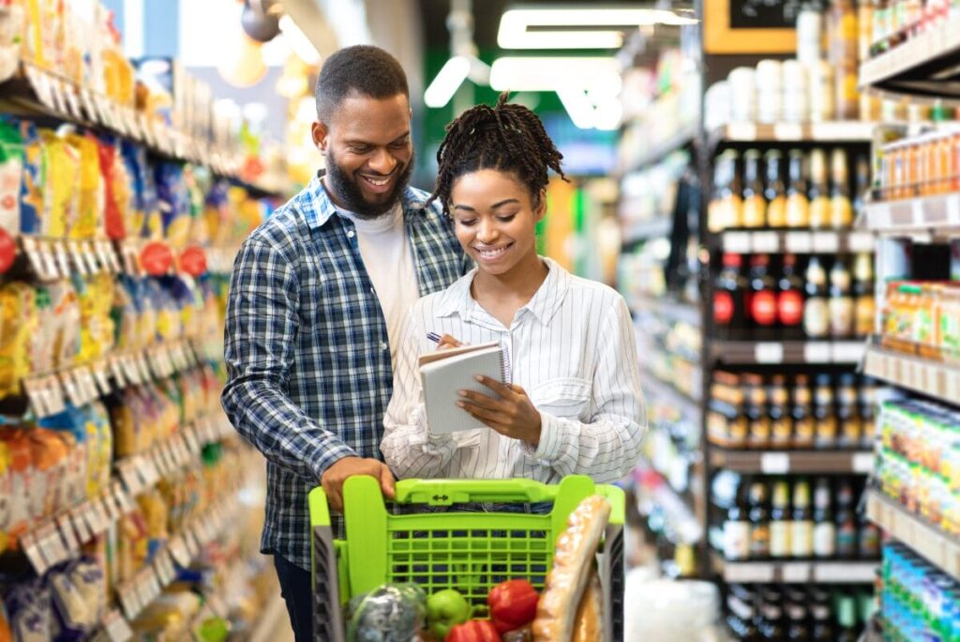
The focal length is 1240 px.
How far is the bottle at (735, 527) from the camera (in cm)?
513.3
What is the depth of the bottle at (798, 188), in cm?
512.1
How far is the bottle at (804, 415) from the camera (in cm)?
513.7
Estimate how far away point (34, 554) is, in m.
2.734
